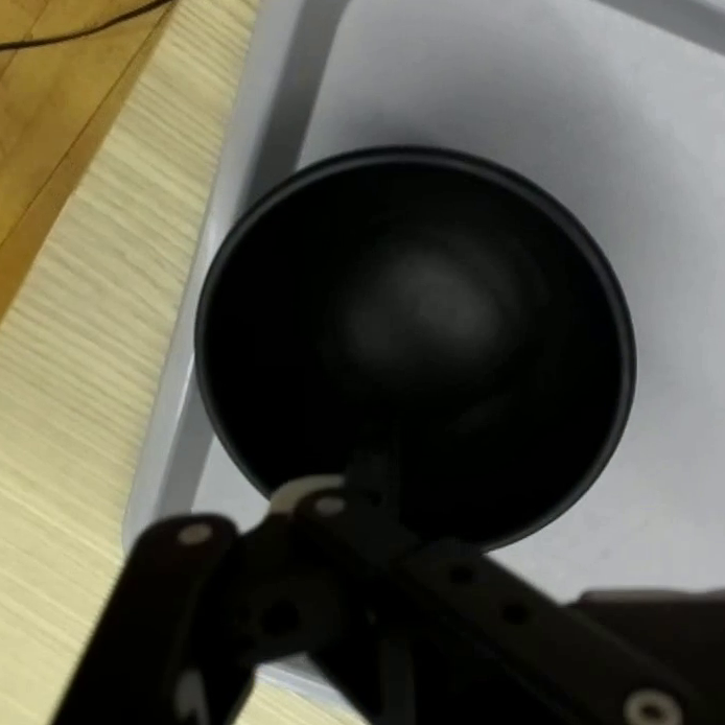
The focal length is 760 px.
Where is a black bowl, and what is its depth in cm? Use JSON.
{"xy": [416, 326], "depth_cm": 25.8}
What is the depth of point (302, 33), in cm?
23.0
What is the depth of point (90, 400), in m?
0.296
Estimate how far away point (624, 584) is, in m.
0.304
